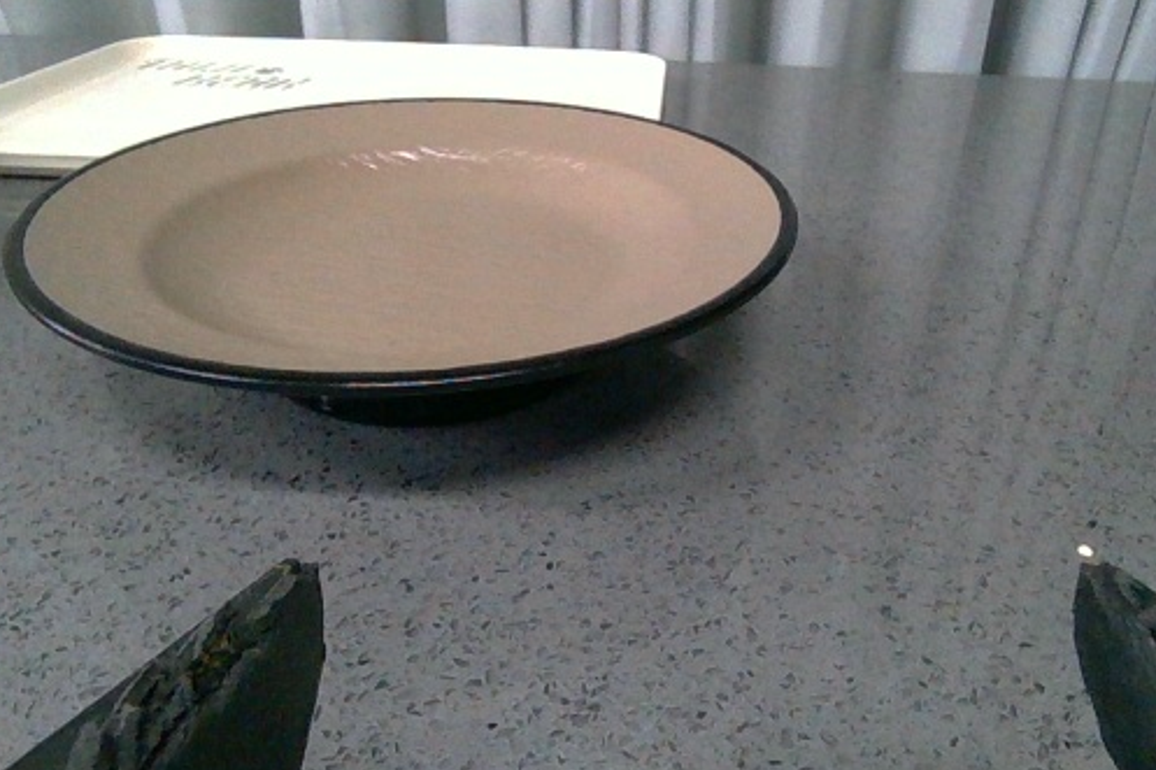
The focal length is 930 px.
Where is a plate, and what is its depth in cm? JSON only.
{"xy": [347, 254], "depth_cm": 31.1}
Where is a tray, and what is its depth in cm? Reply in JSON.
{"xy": [129, 91], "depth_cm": 58.9}
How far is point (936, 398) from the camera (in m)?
0.283
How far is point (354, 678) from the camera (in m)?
0.184
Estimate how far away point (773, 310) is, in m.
0.333
